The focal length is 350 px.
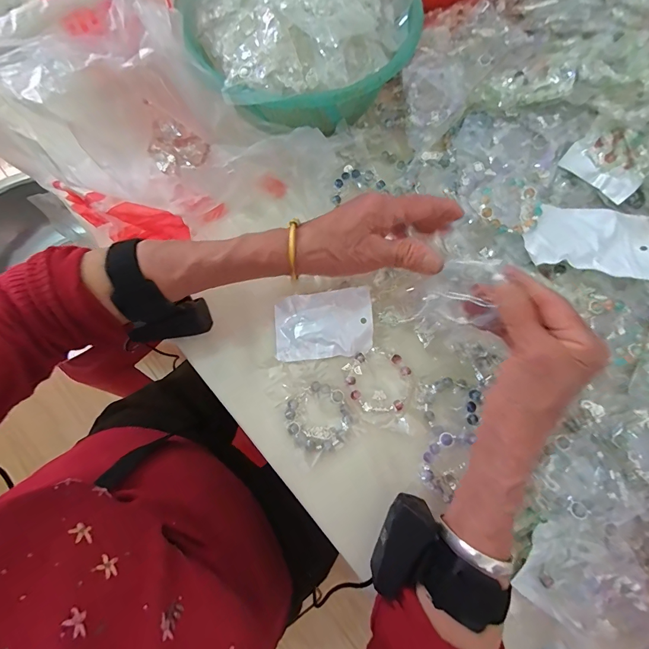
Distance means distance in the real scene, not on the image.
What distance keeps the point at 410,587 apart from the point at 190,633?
0.16 meters

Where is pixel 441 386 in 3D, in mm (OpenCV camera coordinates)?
(111, 59, 331)

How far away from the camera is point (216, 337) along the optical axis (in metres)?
0.35

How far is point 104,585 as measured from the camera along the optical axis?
0.22 metres

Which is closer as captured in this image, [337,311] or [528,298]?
[528,298]

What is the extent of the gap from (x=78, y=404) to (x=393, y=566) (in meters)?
0.77

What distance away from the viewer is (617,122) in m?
0.35

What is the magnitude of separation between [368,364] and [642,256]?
27.6 cm

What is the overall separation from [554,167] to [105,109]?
0.42 m

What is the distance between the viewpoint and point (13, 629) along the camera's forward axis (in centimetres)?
17.4

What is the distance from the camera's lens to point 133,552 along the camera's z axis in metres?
0.25

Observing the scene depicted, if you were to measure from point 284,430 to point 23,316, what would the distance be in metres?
0.22

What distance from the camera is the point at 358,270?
27.3cm

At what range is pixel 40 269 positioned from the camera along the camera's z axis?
0.818 ft

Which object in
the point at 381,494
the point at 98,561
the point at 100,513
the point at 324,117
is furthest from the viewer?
the point at 324,117

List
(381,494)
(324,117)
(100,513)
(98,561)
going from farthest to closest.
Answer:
(324,117) > (381,494) > (100,513) > (98,561)

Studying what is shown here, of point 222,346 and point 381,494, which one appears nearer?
point 381,494

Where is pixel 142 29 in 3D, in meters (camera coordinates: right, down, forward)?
(-0.134, -0.217, 0.258)

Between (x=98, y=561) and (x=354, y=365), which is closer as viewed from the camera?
(x=98, y=561)

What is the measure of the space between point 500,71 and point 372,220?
0.28 meters

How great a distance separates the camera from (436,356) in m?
0.35

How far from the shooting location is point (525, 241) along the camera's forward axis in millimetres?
336

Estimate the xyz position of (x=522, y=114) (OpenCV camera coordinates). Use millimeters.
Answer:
(208, -220, 367)
